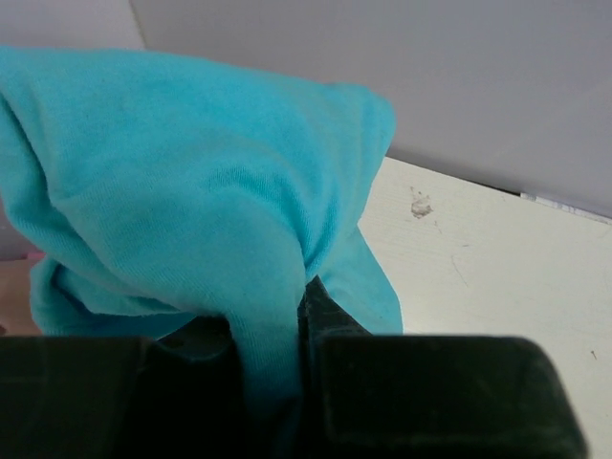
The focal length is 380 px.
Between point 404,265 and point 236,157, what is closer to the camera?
point 236,157

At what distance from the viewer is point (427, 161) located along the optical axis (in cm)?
45.2

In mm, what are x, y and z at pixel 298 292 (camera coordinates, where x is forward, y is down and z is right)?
(99, 15, 0)

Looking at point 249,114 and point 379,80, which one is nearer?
point 249,114

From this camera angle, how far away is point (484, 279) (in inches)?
17.27

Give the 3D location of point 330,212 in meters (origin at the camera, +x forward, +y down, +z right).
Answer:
(0.133, -0.007, 0.011)

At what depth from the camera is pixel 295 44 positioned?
1.007 ft

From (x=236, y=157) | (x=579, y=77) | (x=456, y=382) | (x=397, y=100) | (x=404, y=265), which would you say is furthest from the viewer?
(x=404, y=265)

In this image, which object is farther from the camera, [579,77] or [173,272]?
[579,77]

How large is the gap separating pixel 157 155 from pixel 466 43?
0.831 ft

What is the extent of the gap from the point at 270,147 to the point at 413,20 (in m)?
0.200

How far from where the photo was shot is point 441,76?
30.7 cm

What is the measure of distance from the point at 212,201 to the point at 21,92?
6.9cm

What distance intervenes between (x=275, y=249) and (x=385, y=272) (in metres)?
0.340

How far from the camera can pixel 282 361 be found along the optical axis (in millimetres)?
82

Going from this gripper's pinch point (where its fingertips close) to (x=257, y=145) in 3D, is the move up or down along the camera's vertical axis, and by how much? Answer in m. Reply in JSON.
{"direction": "up", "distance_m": 0.045}

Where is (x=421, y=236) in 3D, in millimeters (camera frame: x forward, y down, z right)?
(436, 4, 142)

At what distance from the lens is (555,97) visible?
11.83 inches

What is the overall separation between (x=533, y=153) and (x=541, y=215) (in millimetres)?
120

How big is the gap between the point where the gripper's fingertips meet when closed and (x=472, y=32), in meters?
0.227

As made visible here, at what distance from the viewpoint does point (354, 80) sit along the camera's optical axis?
0.336 meters

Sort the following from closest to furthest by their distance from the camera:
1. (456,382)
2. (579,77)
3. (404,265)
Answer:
1. (456,382)
2. (579,77)
3. (404,265)

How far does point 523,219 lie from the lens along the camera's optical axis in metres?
0.464

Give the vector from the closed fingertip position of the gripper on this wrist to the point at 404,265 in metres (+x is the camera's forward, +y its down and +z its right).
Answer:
(0.277, 0.020, 0.126)

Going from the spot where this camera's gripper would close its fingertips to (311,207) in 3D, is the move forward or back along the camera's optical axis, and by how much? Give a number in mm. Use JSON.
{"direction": "back", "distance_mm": 26}

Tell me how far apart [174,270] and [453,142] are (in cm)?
38.0

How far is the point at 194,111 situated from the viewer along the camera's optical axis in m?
0.123
